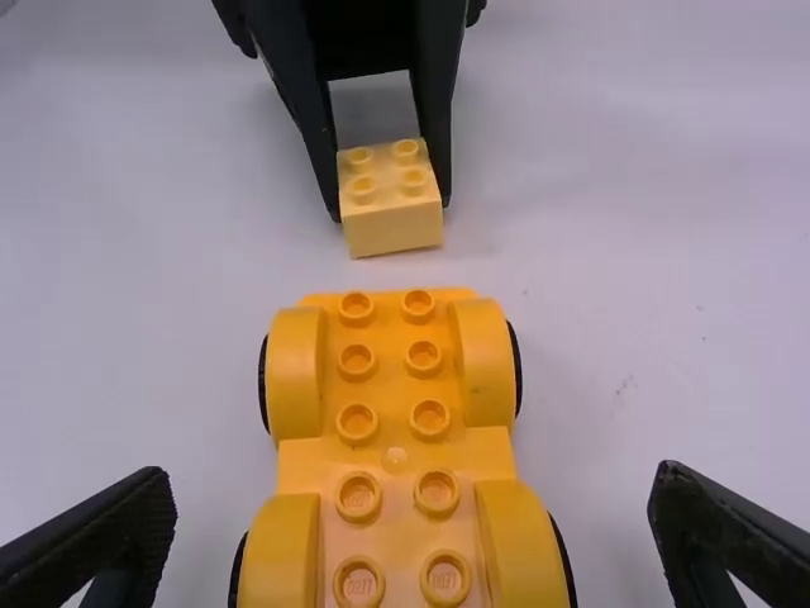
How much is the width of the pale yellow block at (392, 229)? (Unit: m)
That'd be about 0.032 m.
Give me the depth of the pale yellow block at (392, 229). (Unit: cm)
I'd estimate 16.2 cm.
